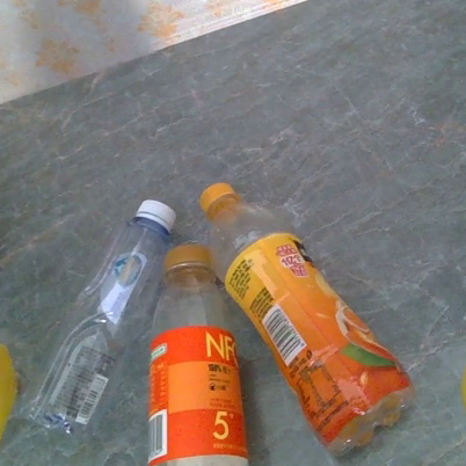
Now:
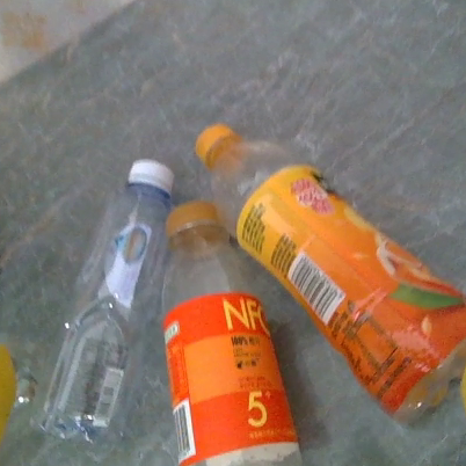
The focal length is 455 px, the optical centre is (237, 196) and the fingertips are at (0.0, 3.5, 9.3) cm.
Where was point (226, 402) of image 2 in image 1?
[197, 416]
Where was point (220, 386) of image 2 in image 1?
[194, 402]
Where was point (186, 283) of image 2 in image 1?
[176, 312]
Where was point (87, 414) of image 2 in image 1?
[72, 410]
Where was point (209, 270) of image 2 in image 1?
[196, 304]
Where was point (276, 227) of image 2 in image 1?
[260, 281]
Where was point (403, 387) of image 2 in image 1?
[339, 424]
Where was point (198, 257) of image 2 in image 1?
[189, 292]
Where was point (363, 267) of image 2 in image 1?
[323, 325]
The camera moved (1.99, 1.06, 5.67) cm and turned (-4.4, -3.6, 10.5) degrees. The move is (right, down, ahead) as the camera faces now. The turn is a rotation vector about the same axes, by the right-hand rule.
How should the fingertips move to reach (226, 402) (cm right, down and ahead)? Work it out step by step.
Same point in image 1: (197, 416)
Lens distortion: small
With the camera's turn undone = (197, 416) rotated by (4.4, 3.6, -10.5) degrees = (263, 375)
Shift in x = 263 − 226 = 37 px
Pixels from centre = 263 − 237 = 26 px
Depth = (focal length × move right − pixels from centre × move ahead) ÷ shift = (455 × 1.99 − 26 × 5.67) ÷ 37 = (905.45 − 147.42) ÷ 37 = 758.03 ÷ 37 = 20.5 cm
Right of the camera = (x − centre x) × depth ÷ focal length = (226 − 237) × 20.5 ÷ 455 = -0.5 cm
Down from the camera = (y − centre y) × depth ÷ focal length = (402 − 196) × 20.5 ÷ 455 = 9.3 cm
From the fingertips = (right, down, depth) − fingertips = (-0.5, 9.3, 20.5) − (0.0, 3.5, 9.3) = (-0.5, 5.8, 11.2) cm
Between the fingers? no
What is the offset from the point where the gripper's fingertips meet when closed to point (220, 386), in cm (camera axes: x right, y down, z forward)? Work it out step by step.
Same point in image 1: (194, 402)
Lens distortion: small
With the camera's turn undone = (194, 402) rotated by (4.4, 3.6, -10.5) degrees = (257, 363)
Shift in x = 257 − 220 = 37 px
Pixels from centre = 257 − 237 = 20 px
Depth = (focal length × move right − pixels from centre × move ahead) ÷ shift = (455 × 1.99 − 20 × 5.67) ÷ 37 = (905.45 − 113.4) ÷ 37 = 792.05 ÷ 37 = 21.4 cm
Right of the camera = (x − centre x) × depth ÷ focal length = (220 − 237) × 21.4 ÷ 455 = -0.8 cm
Down from the camera = (y − centre y) × depth ÷ focal length = (386 − 196) × 21.4 ÷ 455 = 8.9 cm
From the fingertips = (right, down, depth) − fingertips = (-0.8, 8.9, 21.4) − (0.0, 3.5, 9.3) = (-0.8, 5.4, 12.1) cm
Between the fingers? no
